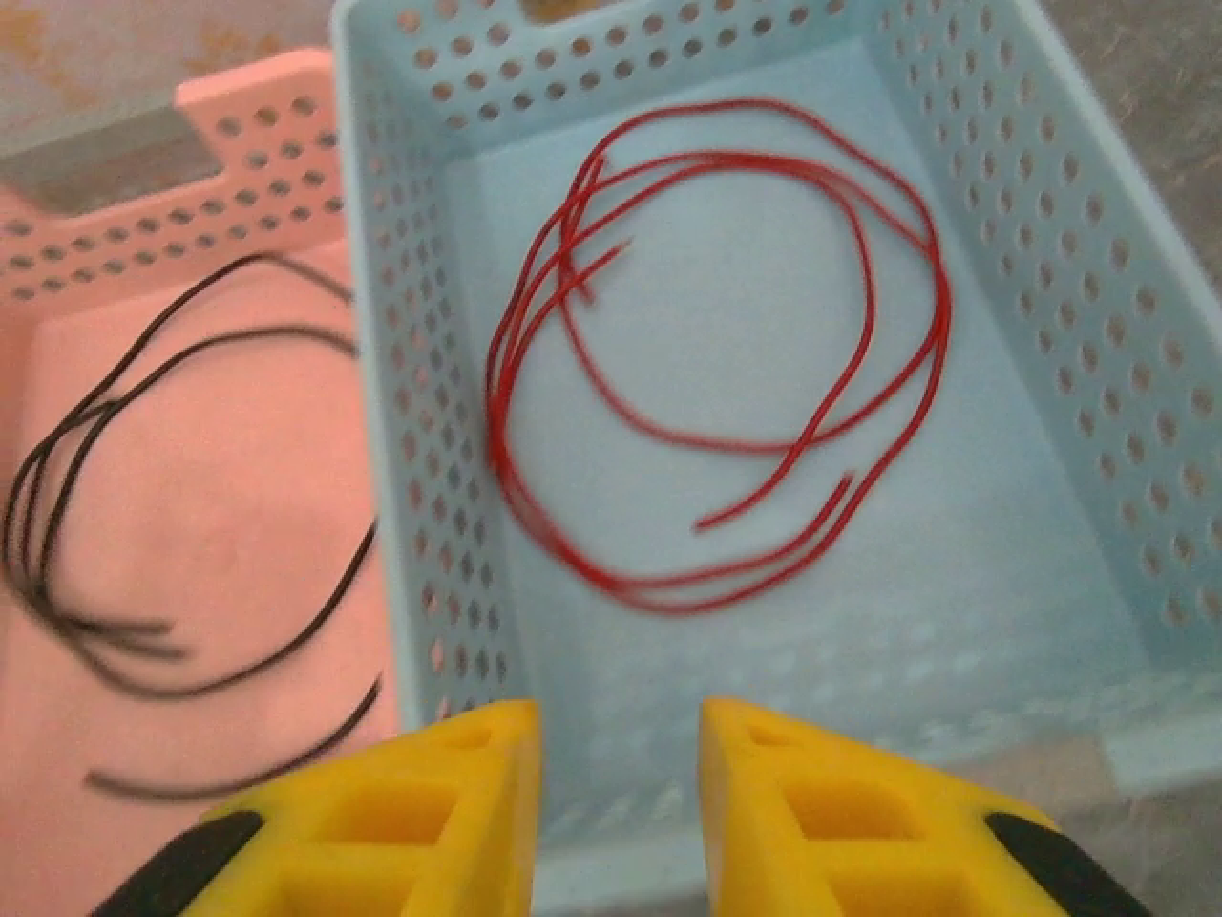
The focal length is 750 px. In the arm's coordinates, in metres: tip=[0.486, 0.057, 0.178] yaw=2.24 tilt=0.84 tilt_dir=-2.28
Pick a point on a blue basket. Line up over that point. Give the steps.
Blue basket: at (1072, 289)
Where the gripper would land: (721, 737)
Gap right in the picture: about 0.112 m
Gap up in the picture: about 0.123 m
Picture right, in the arm's axes = (cos(yaw), sin(yaw)) = (cos(2.24), sin(2.24)) = (-0.620, 0.784)
Picture up, in the arm's axes = (-sin(yaw), cos(yaw)) = (-0.784, -0.620)
Move = gap right * picture right + gap up * picture up = 0.112 * (-0.620, 0.784) + 0.123 * (-0.784, -0.620) = (-0.166, 0.012) m
Goal = tip + move = (0.486, 0.057) + (-0.166, 0.012) = (0.320, 0.069) m
Length of the move = sqrt((-0.166)^2 + 0.012^2) = 0.166 m
Lined up already (within 0.02 m)? 0.166 >= 0.02, so no
